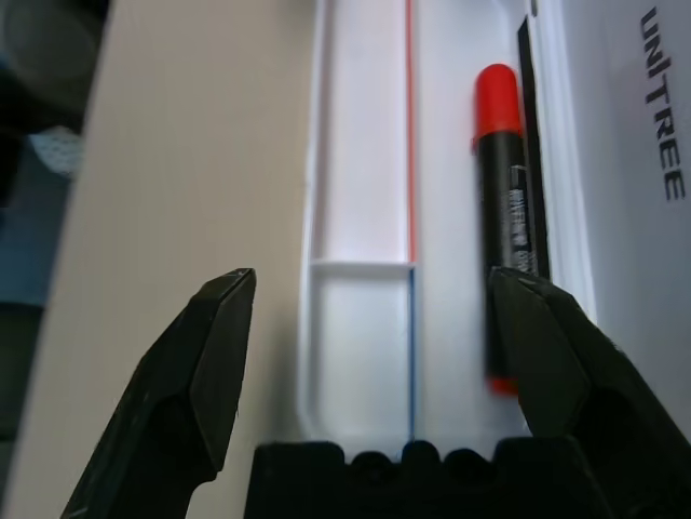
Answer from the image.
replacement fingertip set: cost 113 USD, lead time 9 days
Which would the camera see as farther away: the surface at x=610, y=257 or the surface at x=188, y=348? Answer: surface at x=610, y=257
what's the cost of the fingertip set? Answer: The fingertip set costs 113 USD.
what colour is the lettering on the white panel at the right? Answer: dark grey or black
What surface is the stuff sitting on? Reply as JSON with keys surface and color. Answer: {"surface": "tabletop", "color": "beige"}
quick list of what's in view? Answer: marker, white divided tray, table, black gripper fingers, white robot part
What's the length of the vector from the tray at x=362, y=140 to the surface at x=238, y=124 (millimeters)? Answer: 51
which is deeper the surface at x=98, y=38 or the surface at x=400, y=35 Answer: surface at x=98, y=38
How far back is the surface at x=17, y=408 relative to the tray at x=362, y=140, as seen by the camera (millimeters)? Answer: 110
